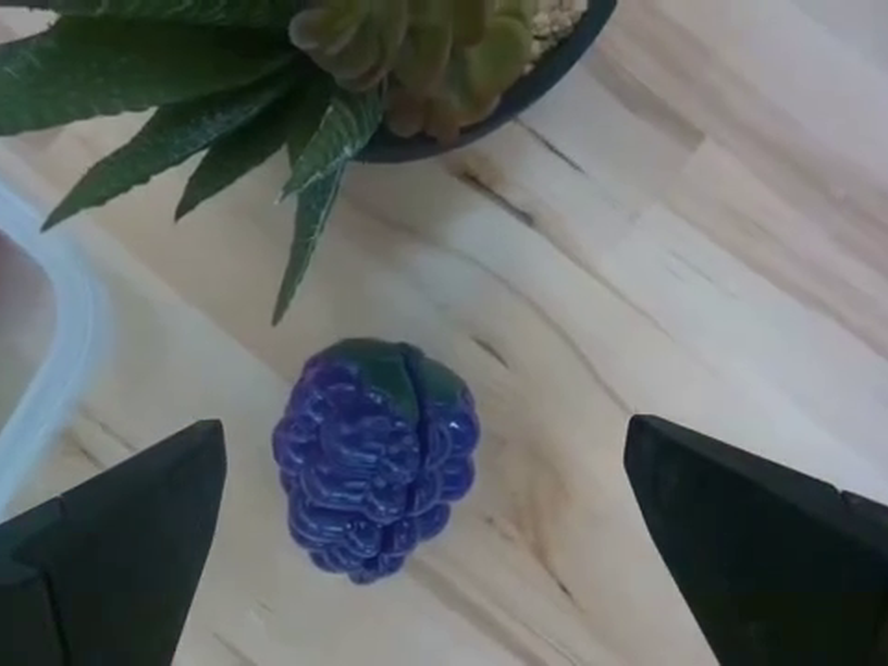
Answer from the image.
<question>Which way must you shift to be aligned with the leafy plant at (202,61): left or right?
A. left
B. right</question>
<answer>A</answer>
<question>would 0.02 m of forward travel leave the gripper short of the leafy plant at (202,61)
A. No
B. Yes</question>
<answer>A</answer>
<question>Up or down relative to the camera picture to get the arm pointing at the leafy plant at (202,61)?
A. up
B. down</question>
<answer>A</answer>
